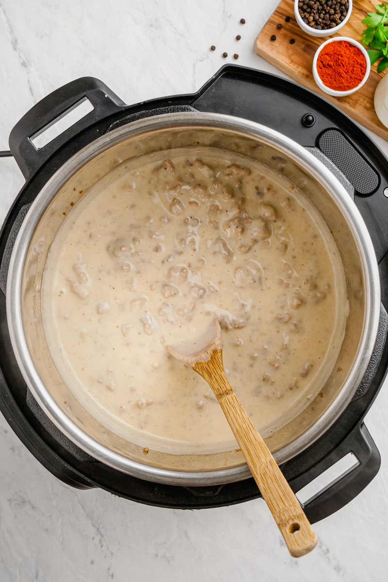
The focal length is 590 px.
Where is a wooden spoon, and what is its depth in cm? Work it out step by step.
Pixel: (249, 441)
Opposite edges: (195, 338), (306, 553)
Apparent span = √((306 − 195)² + (553 − 338)²) = 242 px
Physical span ≈ 14.8 cm
Depth = focal length × physical span ÷ apparent span = 590 × 14.8 ÷ 242 = 36.1 cm
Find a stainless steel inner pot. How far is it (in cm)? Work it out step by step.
Pixel: (163, 140)
Opposite edges: (18, 362), (361, 219)
Apparent span = √((361 − 18)² + (362 − 219)²) = 372 px
Physical span ≈ 25.1 cm
Depth = focal length × physical span ÷ apparent span = 590 × 25.1 ÷ 372 = 39.8 cm
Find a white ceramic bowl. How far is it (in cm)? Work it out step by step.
Pixel: (318, 78)
Opposite edges: (326, 92), (355, 40)
Apparent span = √((355 − 326)² + (92 − 40)²) = 60 px
Physical span ≈ 4.8 cm
Depth = focal length × physical span ÷ apparent span = 590 × 4.8 ÷ 60 = 47.2 cm
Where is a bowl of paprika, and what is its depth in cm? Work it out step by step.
Pixel: (341, 66)
Opposite edges: (329, 94), (352, 39)
Apparent span = √((352 − 329)² + (94 − 39)²) = 60 px
Physical span ≈ 4.8 cm
Depth = focal length × physical span ÷ apparent span = 590 × 4.8 ÷ 60 = 47.2 cm
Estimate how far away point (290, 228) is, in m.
0.449
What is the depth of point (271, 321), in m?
0.449
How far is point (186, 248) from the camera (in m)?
0.452
